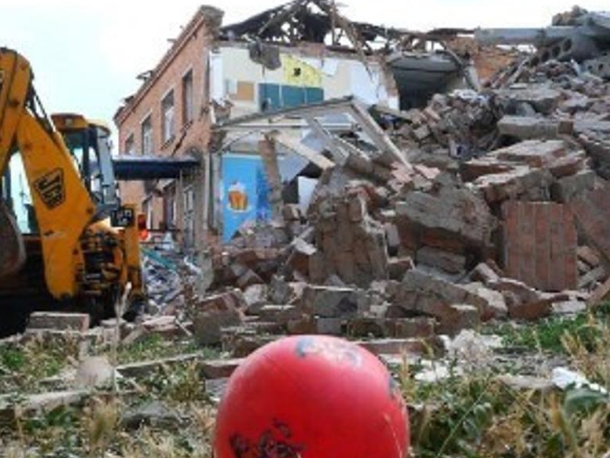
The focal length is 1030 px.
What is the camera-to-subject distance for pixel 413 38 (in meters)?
27.9

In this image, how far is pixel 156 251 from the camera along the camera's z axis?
927 inches

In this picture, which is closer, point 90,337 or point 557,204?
point 90,337

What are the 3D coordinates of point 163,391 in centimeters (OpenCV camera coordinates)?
(-67, 77, 487)

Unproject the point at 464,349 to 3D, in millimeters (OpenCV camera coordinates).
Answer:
(809, 610, 5192)

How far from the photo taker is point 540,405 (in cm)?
271

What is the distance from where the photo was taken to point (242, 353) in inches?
243

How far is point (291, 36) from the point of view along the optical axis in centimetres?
2681

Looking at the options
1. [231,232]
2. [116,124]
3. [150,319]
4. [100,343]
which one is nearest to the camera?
[100,343]

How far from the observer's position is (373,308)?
837cm

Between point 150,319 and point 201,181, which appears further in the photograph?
point 201,181

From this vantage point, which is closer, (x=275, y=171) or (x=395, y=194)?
(x=395, y=194)

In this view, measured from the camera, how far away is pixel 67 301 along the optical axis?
11.1 m

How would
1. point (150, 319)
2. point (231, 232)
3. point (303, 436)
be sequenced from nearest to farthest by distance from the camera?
point (303, 436), point (150, 319), point (231, 232)

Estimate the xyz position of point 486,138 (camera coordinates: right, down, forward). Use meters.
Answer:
(2.96, -1.46, 16.72)

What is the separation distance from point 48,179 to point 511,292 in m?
5.03

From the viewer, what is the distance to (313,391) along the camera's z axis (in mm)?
2339

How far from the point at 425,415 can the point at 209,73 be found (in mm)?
22803

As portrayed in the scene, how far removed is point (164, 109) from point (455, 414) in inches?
1086

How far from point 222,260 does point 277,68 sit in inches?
506

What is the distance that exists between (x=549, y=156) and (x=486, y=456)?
10.5 m

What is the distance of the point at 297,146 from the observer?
18233mm

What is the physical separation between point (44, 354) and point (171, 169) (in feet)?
61.4
